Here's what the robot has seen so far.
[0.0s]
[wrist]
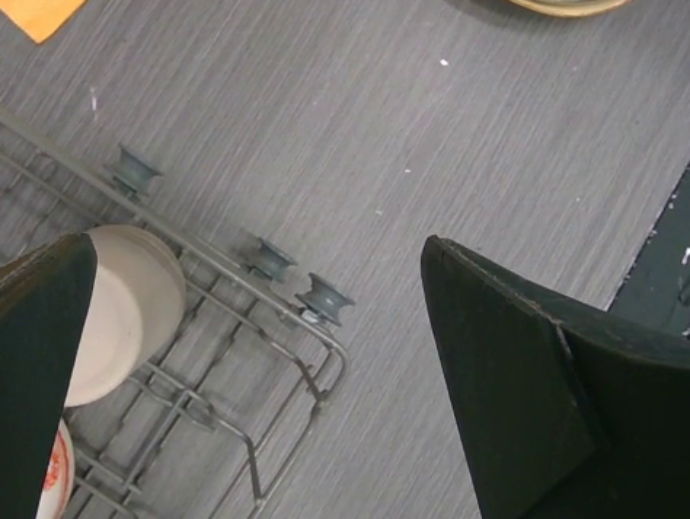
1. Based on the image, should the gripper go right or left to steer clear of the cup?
right
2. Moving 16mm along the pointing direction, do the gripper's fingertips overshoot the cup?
No.
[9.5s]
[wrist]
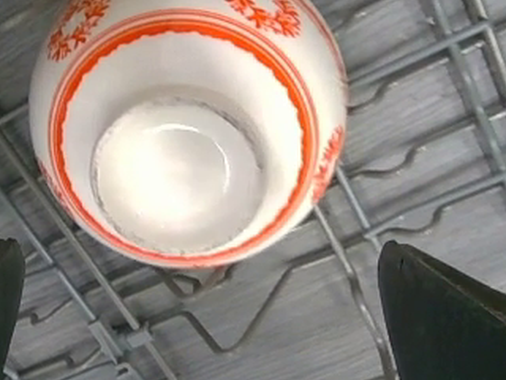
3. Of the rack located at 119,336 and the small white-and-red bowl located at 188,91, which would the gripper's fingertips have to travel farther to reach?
rack
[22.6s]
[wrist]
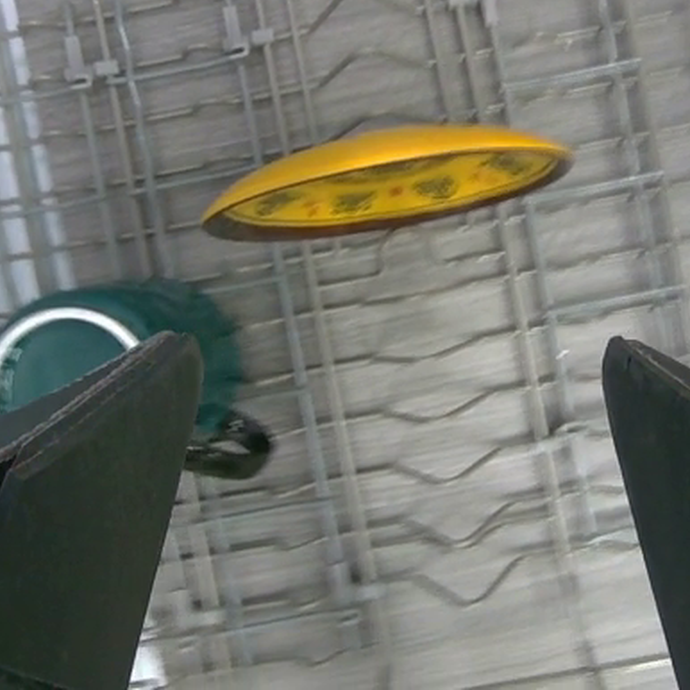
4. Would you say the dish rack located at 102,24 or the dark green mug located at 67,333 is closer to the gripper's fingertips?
dark green mug
